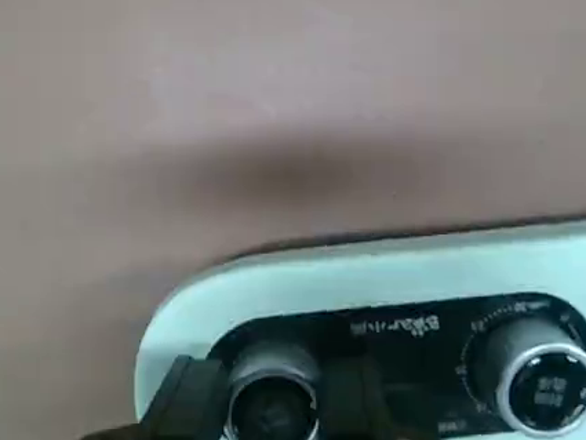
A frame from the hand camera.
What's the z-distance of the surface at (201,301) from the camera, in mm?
178
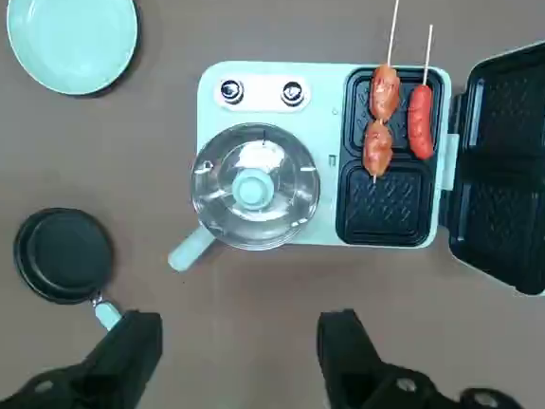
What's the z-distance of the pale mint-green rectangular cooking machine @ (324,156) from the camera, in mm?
523
